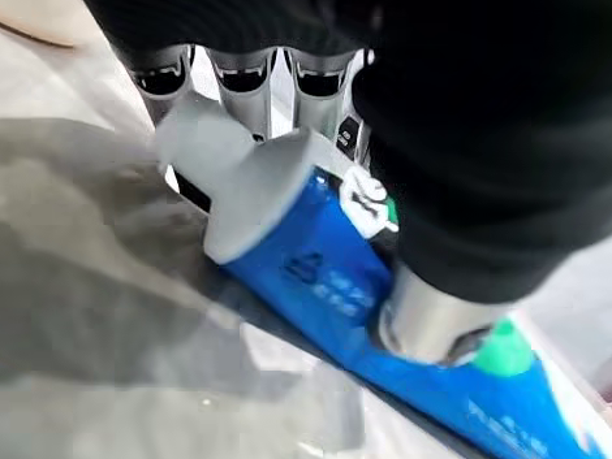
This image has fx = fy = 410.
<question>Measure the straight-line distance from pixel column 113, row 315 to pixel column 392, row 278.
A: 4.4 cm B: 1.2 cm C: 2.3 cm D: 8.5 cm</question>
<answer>D</answer>
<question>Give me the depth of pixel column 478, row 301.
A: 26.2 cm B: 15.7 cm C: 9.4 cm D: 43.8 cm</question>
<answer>C</answer>
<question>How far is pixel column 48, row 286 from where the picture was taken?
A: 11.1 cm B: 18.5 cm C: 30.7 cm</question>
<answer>A</answer>
